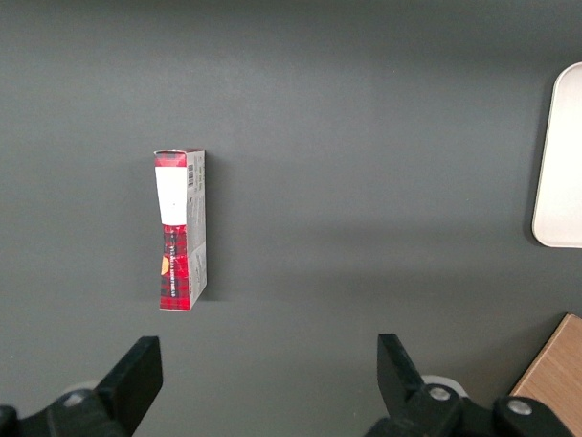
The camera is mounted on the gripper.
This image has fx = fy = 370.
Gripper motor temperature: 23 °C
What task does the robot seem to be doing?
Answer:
Possibly getting ready to pick something up
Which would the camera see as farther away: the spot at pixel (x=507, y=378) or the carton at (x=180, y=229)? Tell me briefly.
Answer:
The spot at pixel (x=507, y=378) is further.
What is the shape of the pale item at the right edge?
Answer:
Flat rectangle with rounded corners
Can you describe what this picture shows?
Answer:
A red, white and plaid box sits on a plain grey surface, with two black gripper fingers at the bottom and a white item and a wooden item partly visible at the right.
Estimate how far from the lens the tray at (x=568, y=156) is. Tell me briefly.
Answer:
It's 527 millimeters away.
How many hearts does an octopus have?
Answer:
An octopus has three hearts.
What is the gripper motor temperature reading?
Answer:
23 °C
